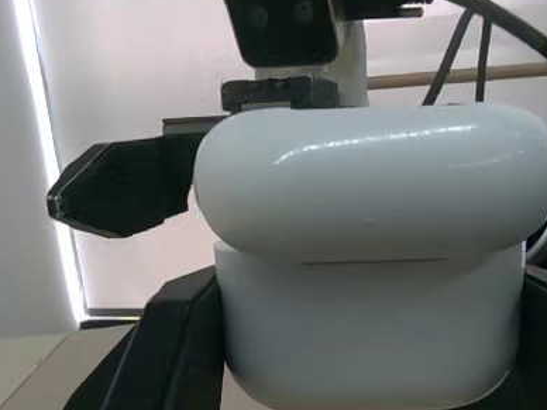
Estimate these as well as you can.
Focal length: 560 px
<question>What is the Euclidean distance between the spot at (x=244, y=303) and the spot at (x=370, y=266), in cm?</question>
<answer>around 2.1 centimeters</answer>
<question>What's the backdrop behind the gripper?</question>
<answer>a plain pale wall or panel</answer>
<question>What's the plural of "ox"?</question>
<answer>oxen</answer>
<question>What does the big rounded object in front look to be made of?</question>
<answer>It looks like smooth, glossy white plastic or ceramic.</answer>
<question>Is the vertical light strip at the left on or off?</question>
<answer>on</answer>
